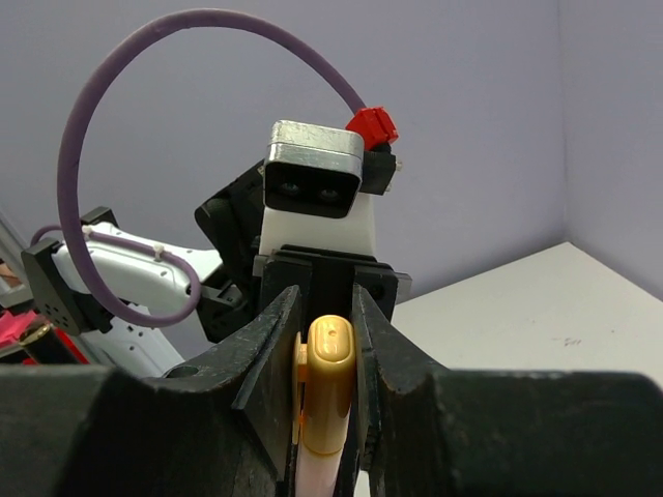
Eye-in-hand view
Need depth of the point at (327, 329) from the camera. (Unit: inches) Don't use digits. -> four inches
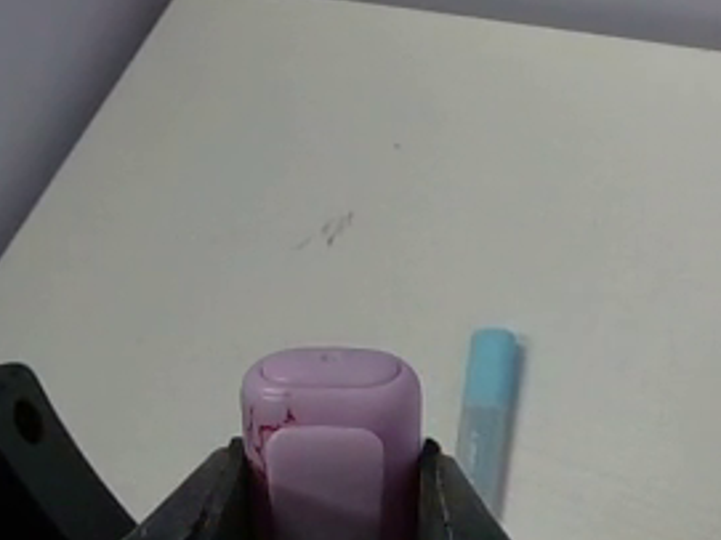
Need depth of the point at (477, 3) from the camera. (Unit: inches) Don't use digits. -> twenty-eight inches
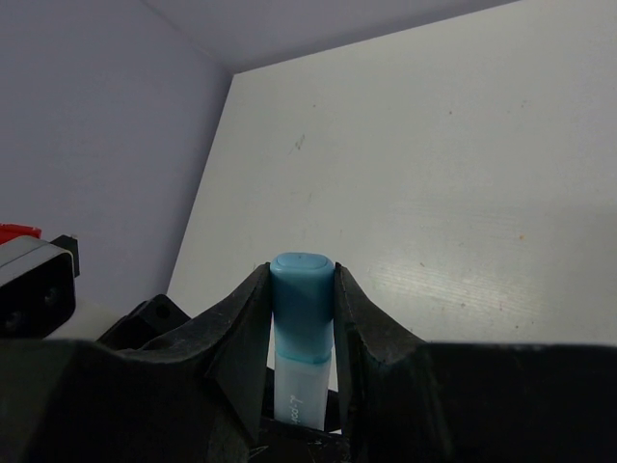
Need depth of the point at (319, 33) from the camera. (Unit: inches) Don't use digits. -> twenty-five inches
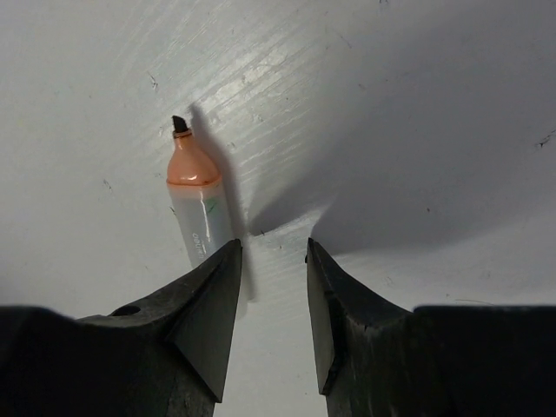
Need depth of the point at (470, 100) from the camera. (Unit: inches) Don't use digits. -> four inches
